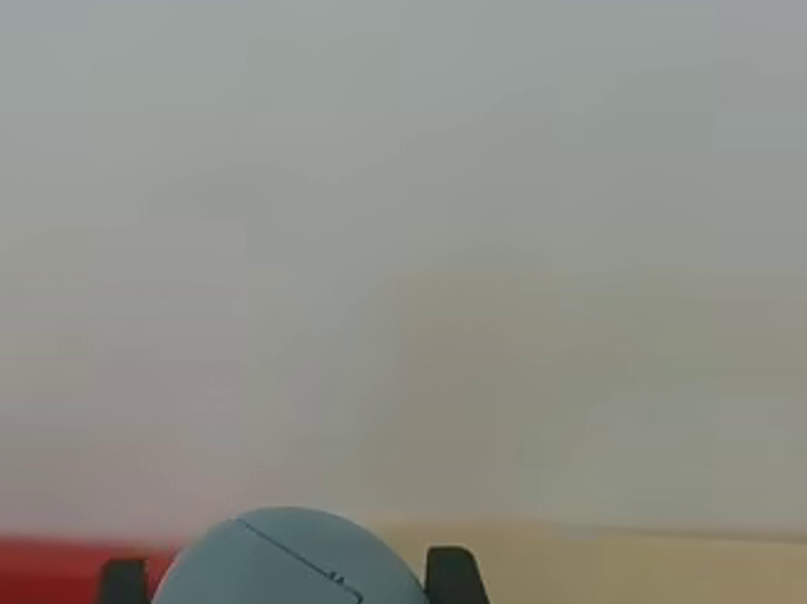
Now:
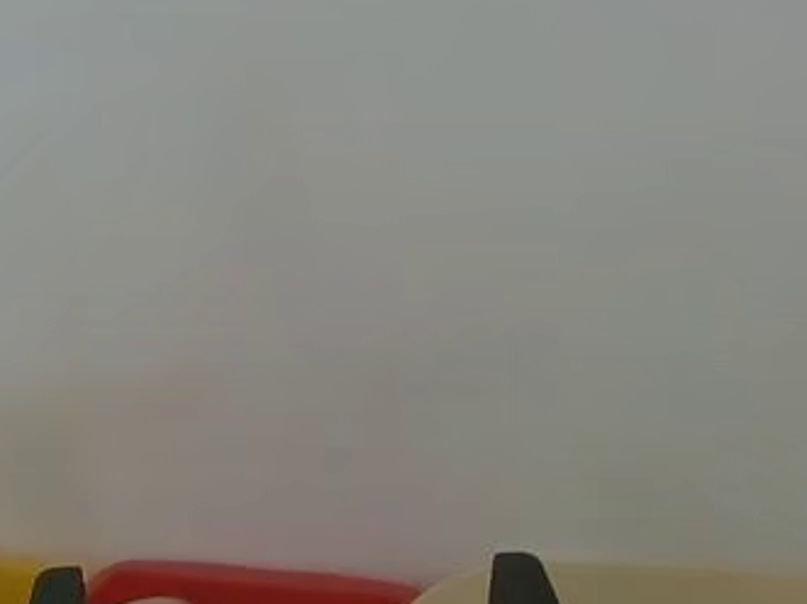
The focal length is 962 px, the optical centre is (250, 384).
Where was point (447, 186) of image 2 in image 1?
[216, 138]
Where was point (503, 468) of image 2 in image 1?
[313, 440]
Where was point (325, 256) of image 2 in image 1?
[66, 217]
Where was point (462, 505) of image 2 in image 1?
[269, 473]
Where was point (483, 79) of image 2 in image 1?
[253, 1]
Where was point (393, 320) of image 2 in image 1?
[165, 290]
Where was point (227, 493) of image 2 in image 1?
out of view
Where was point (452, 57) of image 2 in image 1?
out of view
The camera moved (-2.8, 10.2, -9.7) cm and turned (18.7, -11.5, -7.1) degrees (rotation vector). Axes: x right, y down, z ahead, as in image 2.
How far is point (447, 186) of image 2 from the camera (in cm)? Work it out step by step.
Match in image 1: (216, 138)
Lens distortion: small
With the camera's turn undone = (216, 138) rotated by (-18.7, 11.5, 7.1) degrees = (421, 466)
Shift in y = 466 - 186 = 280 px
Pixels from centre = 466 - 384 = 82 px
Depth = (focal length × move down - pixels from centre × move ahead) / shift = (962 × 10.2 - 82 × (-9.7)) / 280 = (9812.4 - (-795.4)) / 280 = 10607.8 / 280 = 37.9 cm
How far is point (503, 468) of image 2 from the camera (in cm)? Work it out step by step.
Match in image 1: (313, 440)
Lens distortion: small
With the camera's turn undone = (313, 440) rotated by (-18.7, 11.5, 7.1) degrees = (497, 803)
Shift in y = 803 - 468 = 335 px
Pixels from centre = 803 - 384 = 419 px
Depth = (focal length × move down - pixels from centre × move ahead) / shift = (962 × 10.2 - 419 × (-9.7)) / 335 = (9812.4 - (-4064.3)) / 335 = 13876.7 / 335 = 41.4 cm
